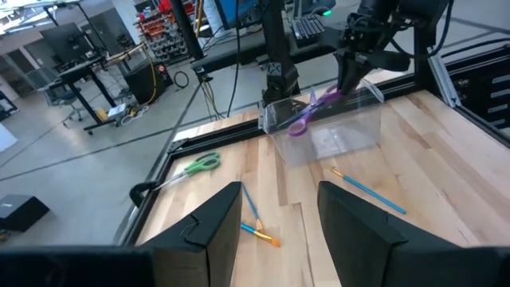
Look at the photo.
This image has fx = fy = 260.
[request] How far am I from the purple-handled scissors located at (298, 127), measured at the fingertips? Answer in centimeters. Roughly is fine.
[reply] 42 cm.
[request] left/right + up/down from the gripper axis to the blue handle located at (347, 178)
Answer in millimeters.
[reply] The sideways and vertical offset from the gripper's axis to the blue handle located at (347, 178) is 163 mm to the right and 173 mm down.
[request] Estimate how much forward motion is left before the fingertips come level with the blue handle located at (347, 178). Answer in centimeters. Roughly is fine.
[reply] 35 cm.
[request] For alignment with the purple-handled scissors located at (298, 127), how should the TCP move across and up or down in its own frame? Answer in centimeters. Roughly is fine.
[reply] You'd move 7 cm to the right and 9 cm down.
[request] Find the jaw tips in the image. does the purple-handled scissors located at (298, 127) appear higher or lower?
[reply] The purple-handled scissors located at (298, 127) is higher in the image.
